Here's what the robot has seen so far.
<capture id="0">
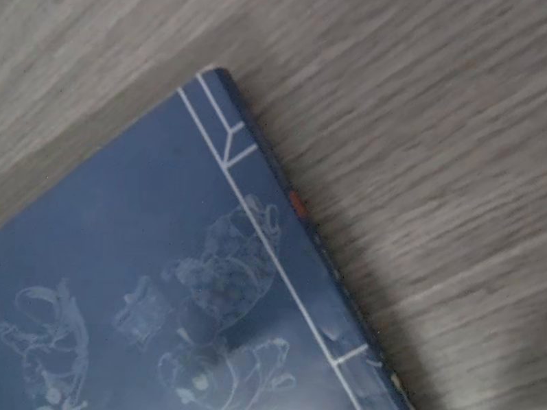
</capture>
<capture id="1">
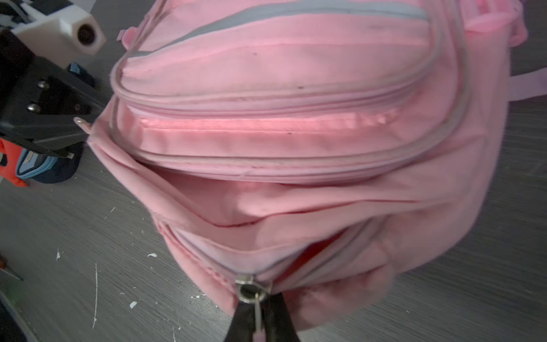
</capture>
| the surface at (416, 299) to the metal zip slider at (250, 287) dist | 0.168 m. |
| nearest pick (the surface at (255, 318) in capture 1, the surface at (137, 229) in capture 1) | The surface at (255, 318) in capture 1. |
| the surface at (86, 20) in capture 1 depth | 0.202 m. |
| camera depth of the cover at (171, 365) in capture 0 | 0.118 m. |
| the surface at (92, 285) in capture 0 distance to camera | 0.121 m. |
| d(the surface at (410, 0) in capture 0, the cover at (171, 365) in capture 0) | 0.099 m. |
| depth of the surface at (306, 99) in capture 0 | 0.113 m. |
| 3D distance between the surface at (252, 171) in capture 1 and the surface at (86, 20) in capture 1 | 0.260 m. |
